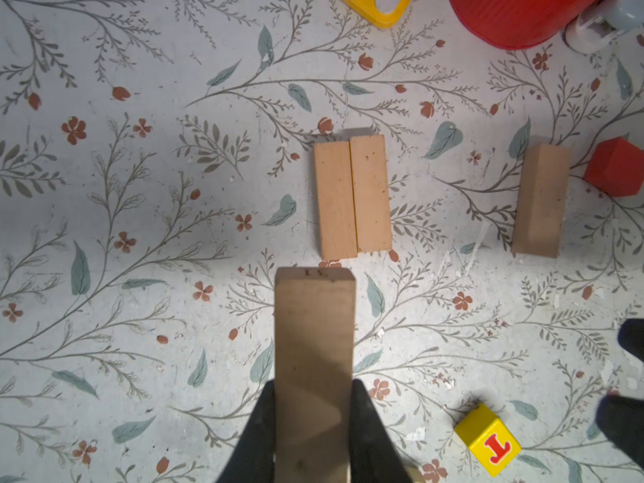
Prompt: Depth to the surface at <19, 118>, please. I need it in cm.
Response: Approximately 17.8cm.

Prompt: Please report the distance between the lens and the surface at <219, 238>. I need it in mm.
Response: It's 192mm away.

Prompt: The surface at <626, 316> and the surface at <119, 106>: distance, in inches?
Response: 16.2in

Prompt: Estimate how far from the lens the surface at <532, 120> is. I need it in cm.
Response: I'd say 21.6cm.

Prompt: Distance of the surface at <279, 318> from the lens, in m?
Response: 0.082m from the camera.

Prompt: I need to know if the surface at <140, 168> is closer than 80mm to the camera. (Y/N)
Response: N

